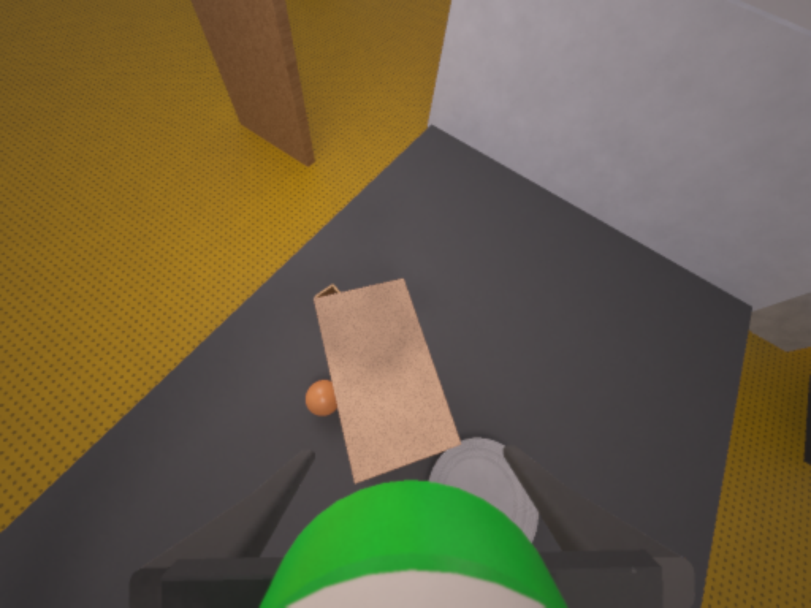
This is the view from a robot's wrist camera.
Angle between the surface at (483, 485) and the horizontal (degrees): 0°
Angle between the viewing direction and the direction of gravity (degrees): 25°
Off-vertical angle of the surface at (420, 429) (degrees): 90°
